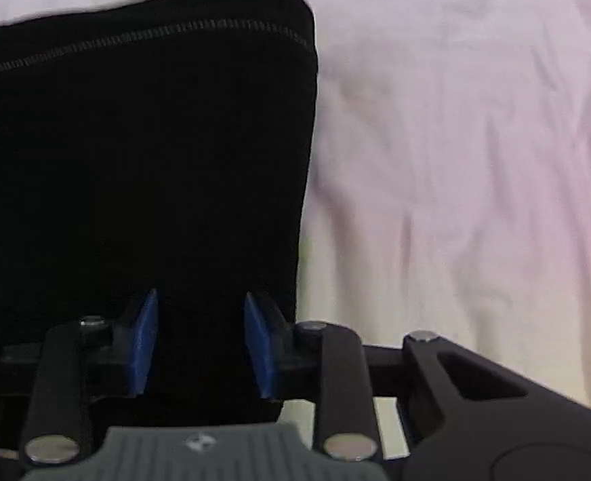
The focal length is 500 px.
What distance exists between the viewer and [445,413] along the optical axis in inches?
2.71

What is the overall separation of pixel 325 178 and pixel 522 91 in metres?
0.129

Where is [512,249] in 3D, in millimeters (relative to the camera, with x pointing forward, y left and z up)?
(222, -103, -6)

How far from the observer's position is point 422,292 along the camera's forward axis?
21.8 centimetres

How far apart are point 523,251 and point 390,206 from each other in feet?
0.226

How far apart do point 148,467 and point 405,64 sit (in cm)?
25.8

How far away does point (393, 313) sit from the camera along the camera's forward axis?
21.6 cm

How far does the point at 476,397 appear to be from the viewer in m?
0.081

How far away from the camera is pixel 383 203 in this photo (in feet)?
0.769

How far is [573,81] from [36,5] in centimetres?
35.7

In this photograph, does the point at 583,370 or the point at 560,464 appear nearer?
the point at 560,464

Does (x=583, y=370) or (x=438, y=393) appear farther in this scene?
(x=583, y=370)

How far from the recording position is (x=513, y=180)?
23.3cm

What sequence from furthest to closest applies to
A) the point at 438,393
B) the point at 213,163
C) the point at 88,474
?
1. the point at 213,163
2. the point at 438,393
3. the point at 88,474

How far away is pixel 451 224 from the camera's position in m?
0.228

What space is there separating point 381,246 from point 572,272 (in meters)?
0.097

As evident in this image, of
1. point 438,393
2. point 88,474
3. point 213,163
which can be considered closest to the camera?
point 88,474

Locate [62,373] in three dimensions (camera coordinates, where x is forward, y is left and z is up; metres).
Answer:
(0.074, 0.037, -0.022)

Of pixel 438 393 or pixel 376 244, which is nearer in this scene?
pixel 438 393

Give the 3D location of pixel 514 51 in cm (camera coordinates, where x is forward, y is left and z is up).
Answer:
(27.0, -13.7, 10.8)

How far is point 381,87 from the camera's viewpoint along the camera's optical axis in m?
0.260

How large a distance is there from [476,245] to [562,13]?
0.617 ft

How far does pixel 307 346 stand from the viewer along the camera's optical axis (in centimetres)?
9.9
